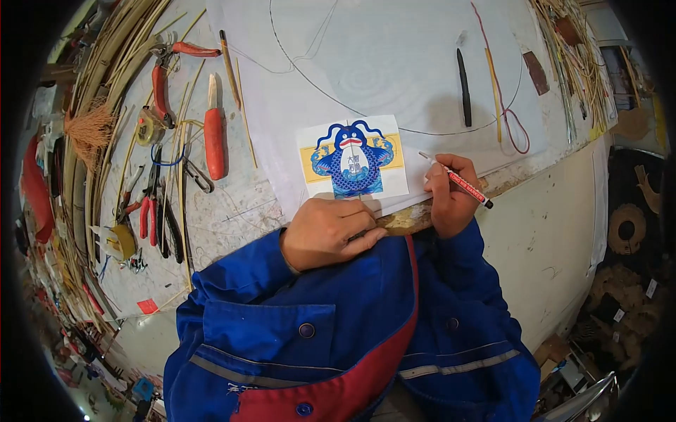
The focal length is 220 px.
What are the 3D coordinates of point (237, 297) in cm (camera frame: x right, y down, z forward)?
(-15.5, 12.6, 26.5)

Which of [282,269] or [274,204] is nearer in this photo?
[282,269]

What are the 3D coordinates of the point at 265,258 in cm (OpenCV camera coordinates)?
(-10.7, 6.6, 27.4)

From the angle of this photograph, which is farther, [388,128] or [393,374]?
[388,128]

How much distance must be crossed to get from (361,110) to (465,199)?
18.9 cm

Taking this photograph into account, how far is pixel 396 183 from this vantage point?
319 mm

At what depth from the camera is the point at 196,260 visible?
1.107 feet

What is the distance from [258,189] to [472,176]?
0.302 m

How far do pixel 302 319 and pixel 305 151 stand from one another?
0.723 feet

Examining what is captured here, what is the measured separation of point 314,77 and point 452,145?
237 millimetres

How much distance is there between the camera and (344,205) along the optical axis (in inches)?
10.90

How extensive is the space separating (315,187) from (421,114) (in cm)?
19.5

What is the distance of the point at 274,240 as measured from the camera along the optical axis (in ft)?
0.951

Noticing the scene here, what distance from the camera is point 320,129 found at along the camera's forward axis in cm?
29.4

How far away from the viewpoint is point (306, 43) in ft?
0.838

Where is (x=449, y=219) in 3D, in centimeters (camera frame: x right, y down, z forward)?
(13.6, 1.3, 26.5)

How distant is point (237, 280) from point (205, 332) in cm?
11.6

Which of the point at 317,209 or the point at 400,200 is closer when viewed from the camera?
the point at 317,209

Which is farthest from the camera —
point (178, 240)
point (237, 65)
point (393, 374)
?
point (178, 240)

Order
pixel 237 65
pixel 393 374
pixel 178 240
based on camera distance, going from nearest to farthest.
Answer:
pixel 393 374 → pixel 237 65 → pixel 178 240

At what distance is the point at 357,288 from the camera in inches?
8.89

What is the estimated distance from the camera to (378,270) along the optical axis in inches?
9.69

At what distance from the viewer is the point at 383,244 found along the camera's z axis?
0.296 meters
